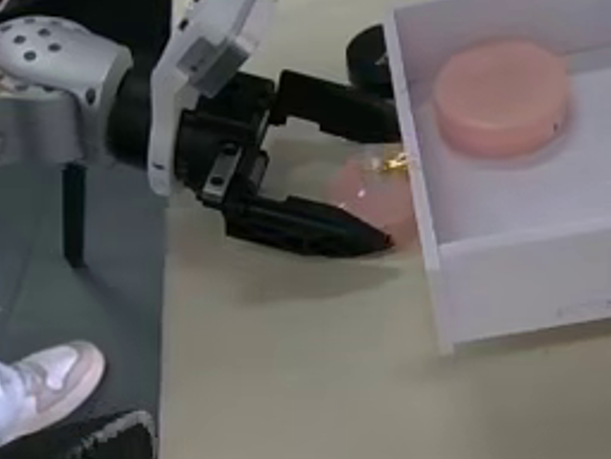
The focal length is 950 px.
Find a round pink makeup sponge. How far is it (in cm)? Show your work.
Pixel: (504, 92)
Edges: (435, 99), (569, 99)
Size in pixels = 569 − 435 = 134 px
True size ≈ 5.2 cm
Distance from the camera = focal length × true size ÷ size in pixels = 950 × 5.2 ÷ 134 = 36.9 cm
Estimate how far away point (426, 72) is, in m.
0.397
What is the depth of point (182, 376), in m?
0.407
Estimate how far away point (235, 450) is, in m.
0.383
